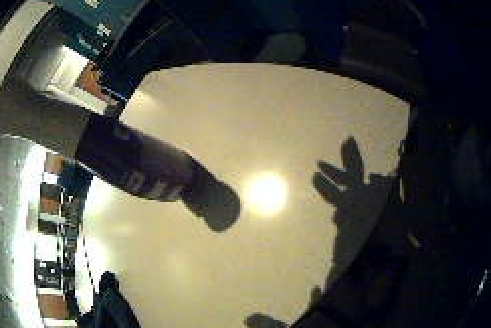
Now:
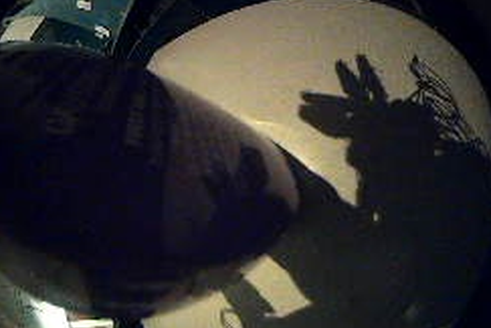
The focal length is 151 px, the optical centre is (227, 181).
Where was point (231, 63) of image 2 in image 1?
[185, 114]
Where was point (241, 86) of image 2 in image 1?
[186, 130]
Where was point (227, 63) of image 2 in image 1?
[184, 113]
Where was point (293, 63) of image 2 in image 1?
[207, 122]
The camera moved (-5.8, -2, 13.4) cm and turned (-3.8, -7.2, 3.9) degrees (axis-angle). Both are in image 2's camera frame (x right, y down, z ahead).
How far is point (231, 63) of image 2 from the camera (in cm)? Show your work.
In image 1: (185, 114)
Lens distortion: too large to triangulate
Depth ≈ 12.9 cm
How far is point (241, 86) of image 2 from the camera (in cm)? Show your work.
In image 1: (186, 130)
Lens distortion: too large to triangulate
Depth ≈ 11.5 cm
